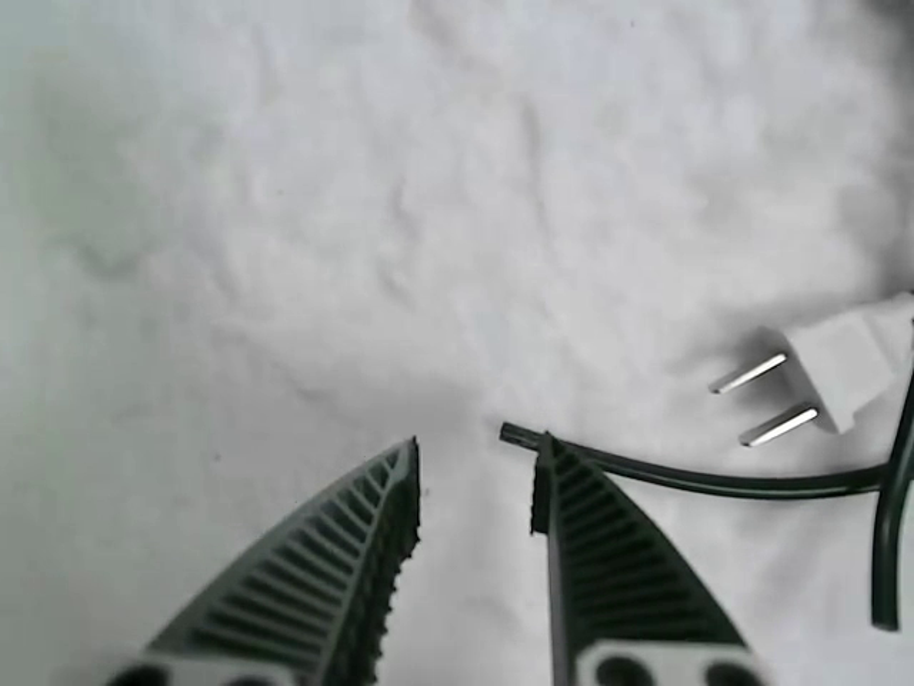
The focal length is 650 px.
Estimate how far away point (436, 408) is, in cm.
13.3
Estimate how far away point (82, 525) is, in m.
0.149
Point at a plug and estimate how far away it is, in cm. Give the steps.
Pixel: (839, 360)
Endpoints: (807, 325), (835, 432)
Span in pixels = √((835 − 807)² + (432 − 325)²) = 111 px
Actual span ≈ 1.8 cm
Distance = focal length × actual span / span in pixels = 650 × 1.8 / 111 = 10.5 cm
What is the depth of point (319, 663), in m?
0.075
